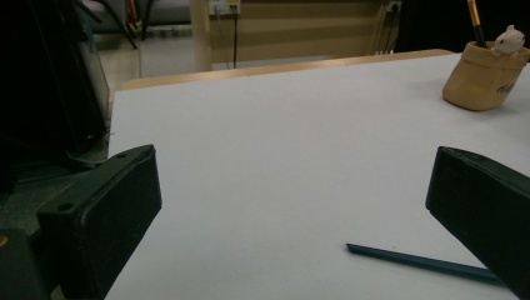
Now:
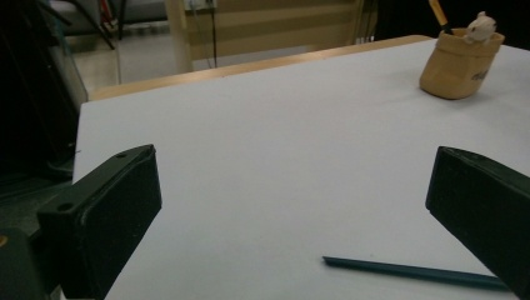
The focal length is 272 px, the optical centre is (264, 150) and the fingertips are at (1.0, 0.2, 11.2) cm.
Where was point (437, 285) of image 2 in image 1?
[456, 277]
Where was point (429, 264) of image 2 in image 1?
[448, 258]
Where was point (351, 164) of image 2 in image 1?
[373, 164]
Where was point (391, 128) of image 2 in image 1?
[413, 133]
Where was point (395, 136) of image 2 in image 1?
[417, 142]
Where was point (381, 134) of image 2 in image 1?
[403, 139]
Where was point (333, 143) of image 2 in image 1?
[354, 144]
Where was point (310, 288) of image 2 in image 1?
[334, 271]
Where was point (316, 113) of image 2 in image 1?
[339, 115]
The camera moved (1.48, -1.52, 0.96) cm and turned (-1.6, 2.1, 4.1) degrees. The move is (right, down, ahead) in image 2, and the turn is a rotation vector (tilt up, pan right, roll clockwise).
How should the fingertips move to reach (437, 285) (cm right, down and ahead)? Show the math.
Match in image 1: (456, 277)
Lens distortion: small
Without the rotation = (456, 277) rotated by (1.6, -2.1, -4.1) degrees = (447, 252)
Disparity in y = 252 - 285 = -33 px
Pixels from centre = 252 - 150 = 102 px
Depth = (focal length * move down - pixels from centre * move ahead) / disparity = (272 * (-1.52) - 102 * 0.96) / (-33) = (-413.44 - 97.92) / (-33) = -511.36 / (-33) = 15.5 cm
Right of the camera ≈ 10.0 cm
Down from the camera ≈ 7.8 cm
From the fingertips = (right, down, depth) - fingertips = (10.0, 7.8, 15.5) - (1.0, 0.2, 11.2) = (9.0, 7.6, 4.3) cm
Would closing now pinch that exact spot? no
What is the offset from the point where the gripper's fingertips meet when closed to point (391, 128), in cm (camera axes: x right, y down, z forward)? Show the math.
Match in image 1: (413, 133)
Lens distortion: small
Without the rotation = (413, 133) rotated by (1.6, -2.1, -4.1) degrees = (399, 116)
Disparity in y = 116 - 128 = -12 px
Pixels from centre = 116 - 150 = -34 px
Depth = (focal length * move down - pixels from centre * move ahead) / disparity = (272 * (-1.52) - (-34) * 0.96) / (-12) = (-413.44 - (-32.64)) / (-12) = -380.8 / (-12) = 31.7 cm
Right of the camera = (x - centre x) * depth / focal length = (391 - 264) * 31.7 / 272 = 14.8 cm
Down from the camera = (y - centre y) * depth / focal length = (128 - 150) * 31.7 / 272 = -2.6 cm
From the fingertips = (right, down, depth) - fingertips = (14.8, -2.6, 31.7) - (1.0, 0.2, 11.2) = (13.8, -2.8, 20.5) cm
Would closing now pinch that exact spot? no
